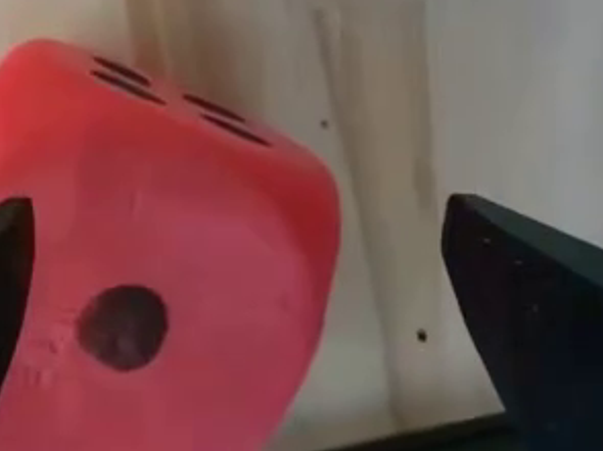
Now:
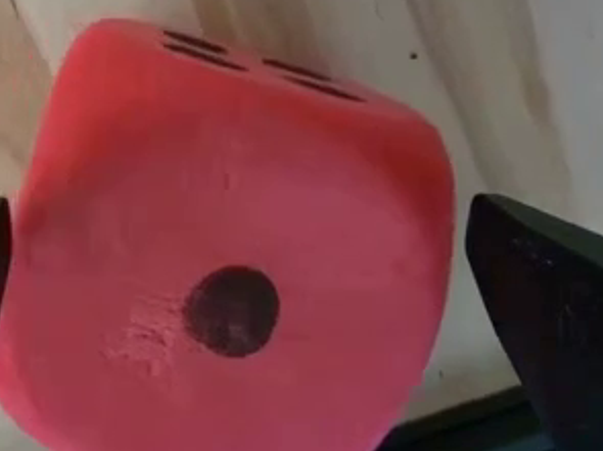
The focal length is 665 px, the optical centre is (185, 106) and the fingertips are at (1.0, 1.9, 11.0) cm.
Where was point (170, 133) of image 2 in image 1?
[90, 160]
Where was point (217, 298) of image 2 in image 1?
[111, 313]
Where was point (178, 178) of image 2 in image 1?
[90, 202]
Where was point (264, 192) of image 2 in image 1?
[167, 228]
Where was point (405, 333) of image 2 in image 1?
[281, 366]
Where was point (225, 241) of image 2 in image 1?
[126, 261]
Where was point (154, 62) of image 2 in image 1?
[81, 87]
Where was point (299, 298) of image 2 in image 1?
[188, 322]
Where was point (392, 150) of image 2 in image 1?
[291, 195]
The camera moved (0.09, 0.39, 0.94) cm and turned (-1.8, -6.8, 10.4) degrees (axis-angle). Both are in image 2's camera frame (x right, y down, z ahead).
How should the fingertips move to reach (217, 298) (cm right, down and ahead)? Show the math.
Match in image 1: (111, 313)
Lens distortion: small
With the camera's turn undone = (111, 313) rotated by (1.8, 6.8, -10.4) degrees = (226, 293)
Disparity in x = 226 - 217 = 9 px, too small to triangulate
Depth ~ 10.9 cm
Right of the camera = (x - centre x) * depth / focal length = (217 - 185) * 10.9 / 665 = 0.5 cm
Down from the camera = (y - centre y) * depth / focal length = (298 - 106) * 10.9 / 665 = 3.1 cm
From the fingertips = (right, down, depth) - fingertips = (0.5, 3.1, 10.9) - (1.0, 1.9, 11.0) = (-0.5, 1.2, -0.1) cm
Would the fingertips close on that exact spot? maybe
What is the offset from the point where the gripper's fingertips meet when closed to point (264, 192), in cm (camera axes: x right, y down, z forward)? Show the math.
Match in image 1: (167, 228)
Lens distortion: small
With the camera's turn undone = (167, 228) rotated by (1.8, 6.8, -10.4) degrees = (266, 201)
Disparity in y = 201 - 192 = 9 px, too small to triangulate
Depth ~ 10.7 cm
Right of the camera = (x - centre x) * depth / focal length = (264 - 185) * 10.7 / 665 = 1.3 cm
Down from the camera = (y - centre y) * depth / focal length = (192 - 106) * 10.7 / 665 = 1.4 cm
From the fingertips = (right, down, depth) - fingertips = (1.3, 1.4, 10.7) - (1.0, 1.9, 11.0) = (0.3, -0.5, -0.3) cm
Would the fingertips close on that exact spot? yes
